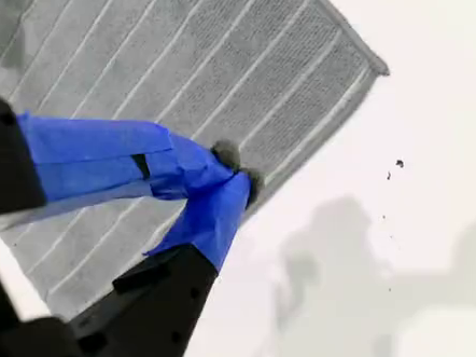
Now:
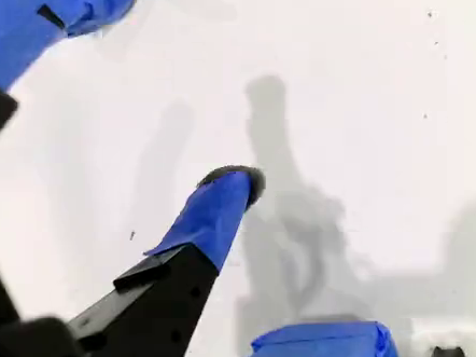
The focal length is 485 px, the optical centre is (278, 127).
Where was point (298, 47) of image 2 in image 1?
[287, 228]
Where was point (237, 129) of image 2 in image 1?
[239, 285]
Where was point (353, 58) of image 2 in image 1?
[330, 241]
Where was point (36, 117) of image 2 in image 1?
[64, 257]
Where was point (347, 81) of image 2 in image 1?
[325, 257]
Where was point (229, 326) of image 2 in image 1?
out of view
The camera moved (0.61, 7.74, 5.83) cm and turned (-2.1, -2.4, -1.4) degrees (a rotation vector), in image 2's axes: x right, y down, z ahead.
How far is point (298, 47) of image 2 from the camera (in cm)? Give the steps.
In image 1: (287, 228)
Lens distortion: small
Without the rotation = (287, 228) rotated by (2.1, 2.4, 1.4) degrees = (305, 210)
Shift in y = 210 − 47 = 163 px
Pixels from centre = 210 − 127 = 83 px
Depth = (focal length × move down − pixels from centre × move ahead) / shift = (485 × 7.74 − 83 × 5.83) / 163 = (3753.9 − 483.89) / 163 = 3270.01 / 163 = 20.1 cm
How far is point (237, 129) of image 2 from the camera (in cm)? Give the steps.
In image 1: (239, 285)
Lens distortion: small
Without the rotation = (239, 285) rotated by (2.1, 2.4, 1.4) degrees = (256, 264)
Shift in y = 264 − 129 = 135 px
Pixels from centre = 264 − 127 = 137 px
Depth = (focal length × move down − pixels from centre × move ahead) / shift = (485 × 7.74 − 137 × 5.83) / 135 = (3753.9 − 798.71) / 135 = 2955.19 / 135 = 21.9 cm
